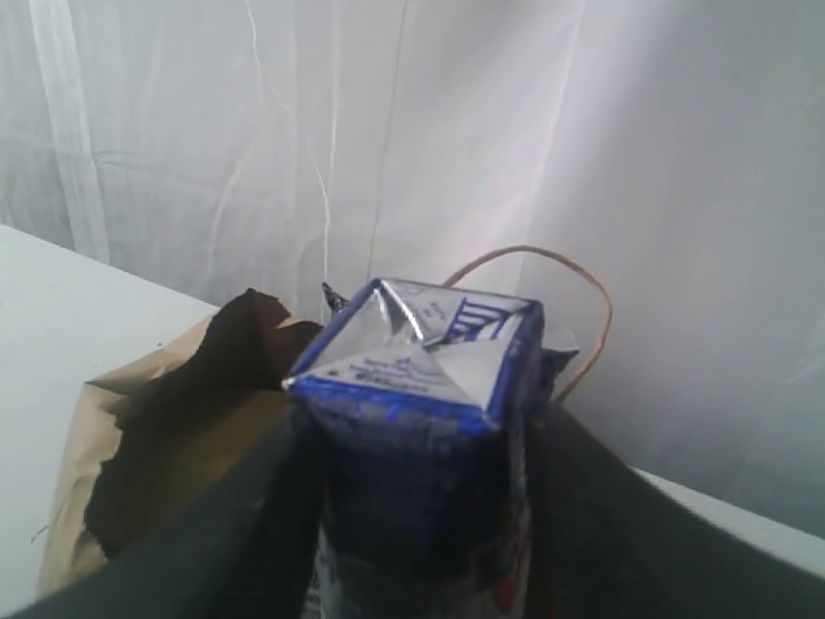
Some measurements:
> What distance is the blue packet located at (413, 388) from the robot's fingertips? Measure in millimetres. Just the number.
23
> What distance is the bag located at (142, 426) from the robot's fingertips? Measure in millimetres. Just the number.
134
